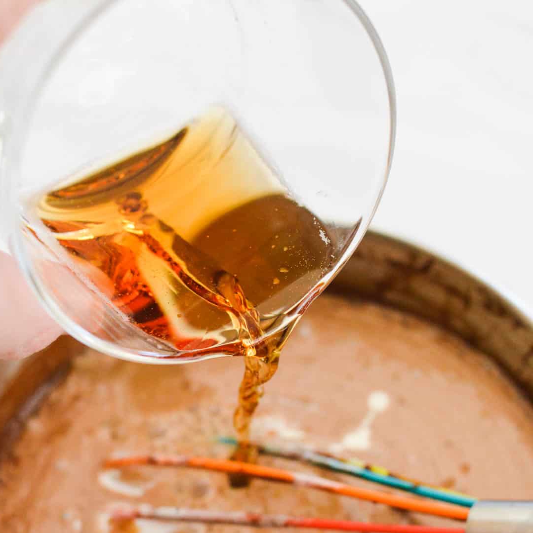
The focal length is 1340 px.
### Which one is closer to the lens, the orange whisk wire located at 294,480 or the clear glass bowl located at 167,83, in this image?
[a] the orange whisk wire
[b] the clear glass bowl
[b] the clear glass bowl

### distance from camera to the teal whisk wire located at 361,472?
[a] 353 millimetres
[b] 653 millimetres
[a] 353 millimetres

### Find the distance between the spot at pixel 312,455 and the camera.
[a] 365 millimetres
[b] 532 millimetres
[a] 365 millimetres

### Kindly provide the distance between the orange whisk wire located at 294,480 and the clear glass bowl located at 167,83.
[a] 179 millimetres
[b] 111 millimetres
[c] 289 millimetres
[b] 111 millimetres

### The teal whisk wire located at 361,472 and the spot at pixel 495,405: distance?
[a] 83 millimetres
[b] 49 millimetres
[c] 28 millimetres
[b] 49 millimetres

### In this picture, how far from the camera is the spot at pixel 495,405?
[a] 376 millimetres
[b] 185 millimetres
[a] 376 millimetres

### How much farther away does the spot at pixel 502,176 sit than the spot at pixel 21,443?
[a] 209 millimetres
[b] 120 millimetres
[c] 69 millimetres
[c] 69 millimetres

